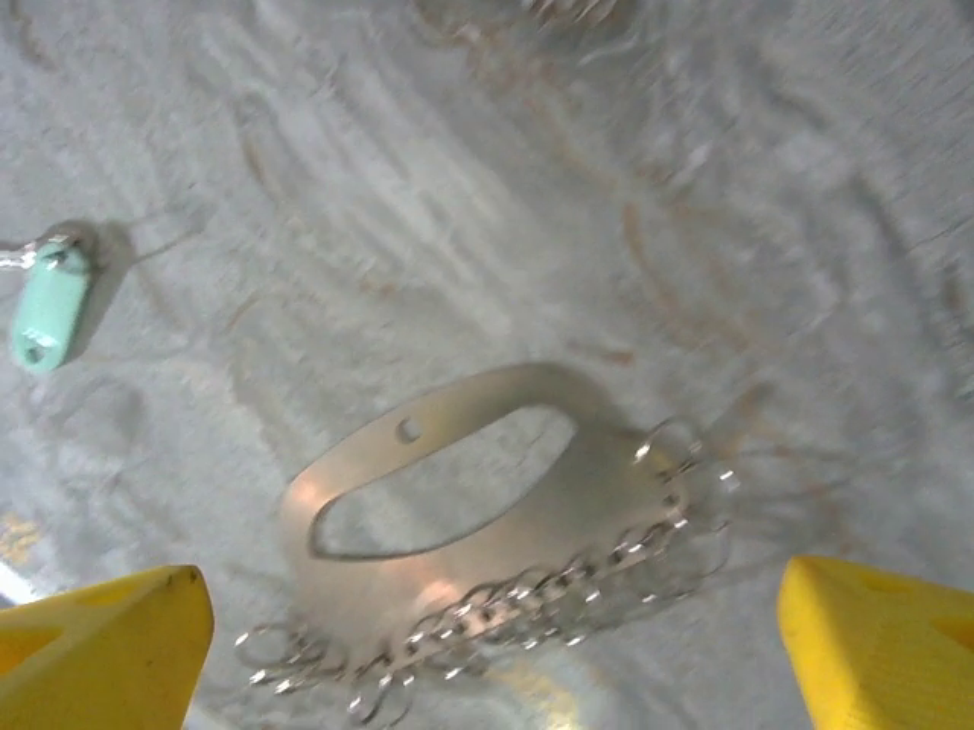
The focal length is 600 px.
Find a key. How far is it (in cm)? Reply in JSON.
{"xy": [44, 312], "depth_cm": 21.2}
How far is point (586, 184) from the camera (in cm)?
19.7
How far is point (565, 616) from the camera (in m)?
0.207
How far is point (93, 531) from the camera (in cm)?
22.1
